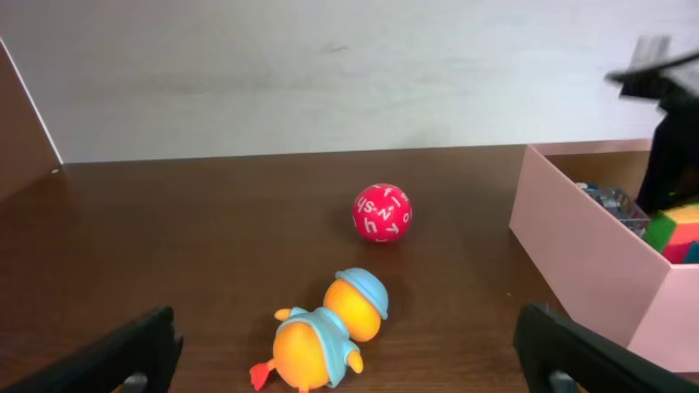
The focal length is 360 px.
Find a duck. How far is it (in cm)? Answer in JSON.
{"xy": [314, 348], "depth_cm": 23.8}
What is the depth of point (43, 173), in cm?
62.6
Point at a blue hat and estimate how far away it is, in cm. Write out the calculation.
Position in the image: (363, 280)
Edge pixels: (347, 269), (387, 305)
Span in pixels = sqrt((387 - 347)**2 + (305 - 269)**2) = 54 px
Actual span ~ 4.3 cm
Distance = focal length * actual span / span in pixels = 360 * 4.3 / 54 = 28.7 cm
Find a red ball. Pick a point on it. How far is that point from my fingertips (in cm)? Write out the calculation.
Where the fingertips would meet: pixel (346, 322), depth ~ 9.5 cm
Red ball: pixel (382, 209), depth ~ 37.0 cm
Ahead = object depth - fingertip depth = 37.0 - 9.5 = 27.5 cm
Right of the fingertips ~ 3.4 cm
Down from the fingertips ~ -2.2 cm
Total distance = sqrt(ahead**2 + right**2 + down**2) = sqrt(27.5**2 + 3.4**2 + (-2.2)**2) = 27.8 cm
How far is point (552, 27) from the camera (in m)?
0.538
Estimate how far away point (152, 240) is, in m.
0.434
